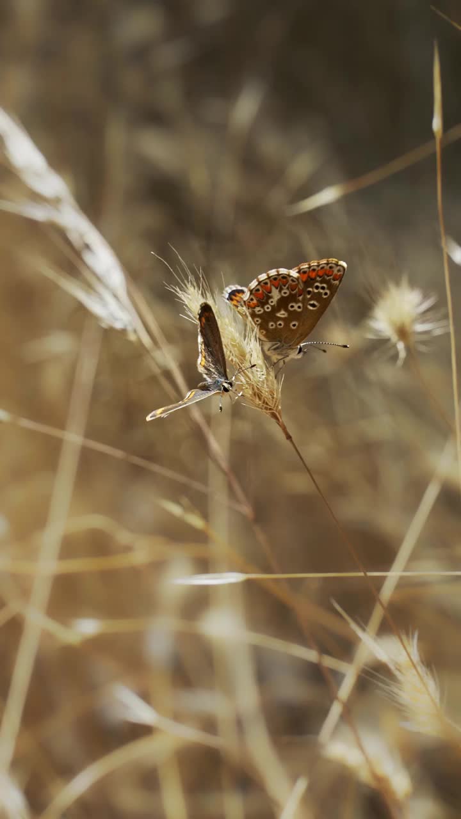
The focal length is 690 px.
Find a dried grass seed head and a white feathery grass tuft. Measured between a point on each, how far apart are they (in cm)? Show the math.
Dried grass seed head: pixel (411, 684), depth ≈ 8.5 cm
White feathery grass tuft: pixel (235, 347), depth ≈ 7.8 cm
Offset in the image plane ≈ 4.6 cm
Depth offset = 8.5 − 7.8 = 0.7 cm
Straight-line distance = √(offset in the image plane² + depth offset²) = √(4.6² + 0.7²) = 4.7 cm
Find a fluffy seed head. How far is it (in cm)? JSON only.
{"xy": [405, 318], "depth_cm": 9.3}
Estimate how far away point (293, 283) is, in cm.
7.3
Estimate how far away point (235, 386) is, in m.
0.08
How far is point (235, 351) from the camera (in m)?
0.08
